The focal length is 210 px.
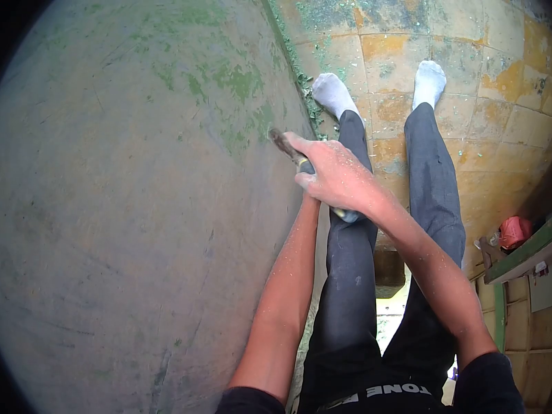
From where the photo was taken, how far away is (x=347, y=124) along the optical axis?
21.24 inches

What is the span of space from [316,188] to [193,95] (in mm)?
175

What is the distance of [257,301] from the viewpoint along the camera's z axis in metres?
0.275

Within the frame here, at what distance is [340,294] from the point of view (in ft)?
1.284

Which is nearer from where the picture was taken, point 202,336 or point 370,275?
point 202,336

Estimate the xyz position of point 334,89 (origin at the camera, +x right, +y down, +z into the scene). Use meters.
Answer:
(0.161, -0.347, 0.533)

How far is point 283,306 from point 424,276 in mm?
182

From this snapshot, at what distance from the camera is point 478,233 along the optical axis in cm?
105.4

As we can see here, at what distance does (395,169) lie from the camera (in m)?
0.789

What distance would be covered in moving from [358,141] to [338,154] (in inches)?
13.71

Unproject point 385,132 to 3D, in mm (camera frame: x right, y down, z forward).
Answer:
(382, -273, 648)

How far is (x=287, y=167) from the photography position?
16.39 inches

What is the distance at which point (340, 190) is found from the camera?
226mm

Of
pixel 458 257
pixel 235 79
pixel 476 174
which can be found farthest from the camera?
pixel 476 174

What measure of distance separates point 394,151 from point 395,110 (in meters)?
0.192

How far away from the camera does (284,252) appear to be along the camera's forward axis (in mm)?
316

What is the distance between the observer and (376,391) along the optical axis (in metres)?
0.135

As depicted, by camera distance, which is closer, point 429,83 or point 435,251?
point 435,251

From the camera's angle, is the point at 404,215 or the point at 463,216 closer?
the point at 404,215

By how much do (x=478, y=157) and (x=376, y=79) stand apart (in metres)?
0.591

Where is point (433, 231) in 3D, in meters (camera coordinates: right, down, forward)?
(0.332, 0.048, 0.357)

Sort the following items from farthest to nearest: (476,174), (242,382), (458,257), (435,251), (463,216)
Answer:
(463,216) > (476,174) > (458,257) > (435,251) > (242,382)

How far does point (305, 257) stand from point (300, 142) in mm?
165
